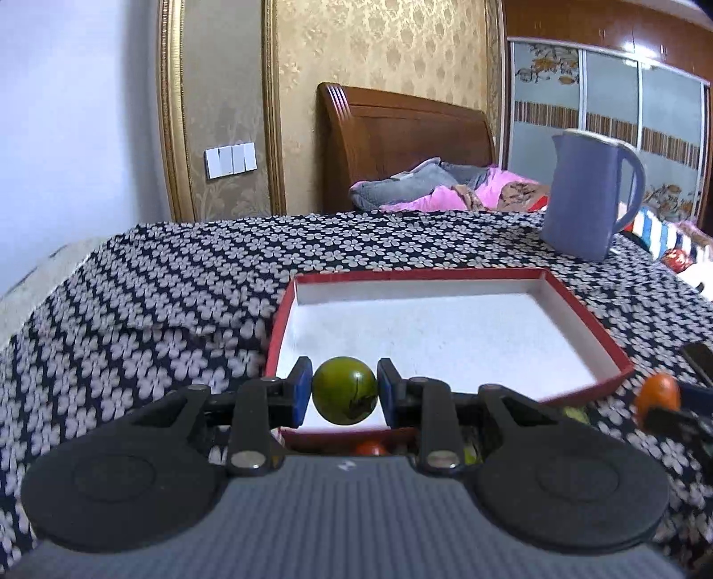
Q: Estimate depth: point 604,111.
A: ~86.8 inches.
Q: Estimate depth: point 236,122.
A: ~35.0 inches.
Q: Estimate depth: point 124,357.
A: ~11.1 inches.
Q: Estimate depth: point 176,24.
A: ~23.6 inches.
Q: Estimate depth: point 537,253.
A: ~20.0 inches.
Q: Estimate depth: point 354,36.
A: ~45.1 inches.
